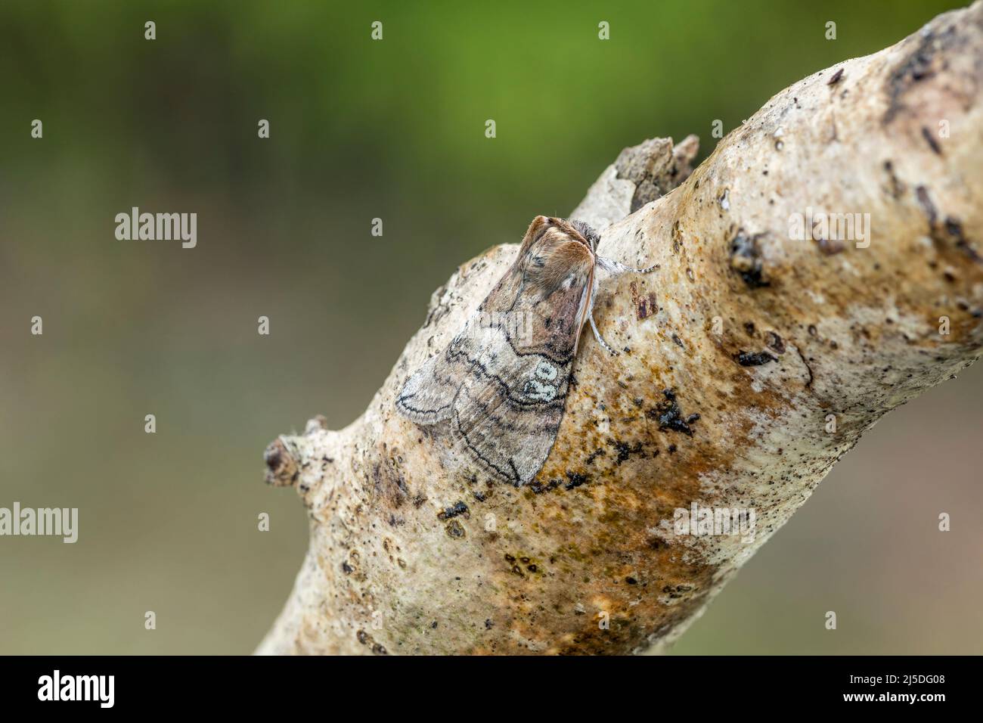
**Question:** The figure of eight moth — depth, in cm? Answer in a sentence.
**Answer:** It's roughly 8.3 cm from the lens.

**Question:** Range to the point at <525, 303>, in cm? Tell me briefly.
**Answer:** Looks like 8.5 cm.

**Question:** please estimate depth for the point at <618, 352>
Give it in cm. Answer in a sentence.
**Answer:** I'd estimate 7.8 cm.

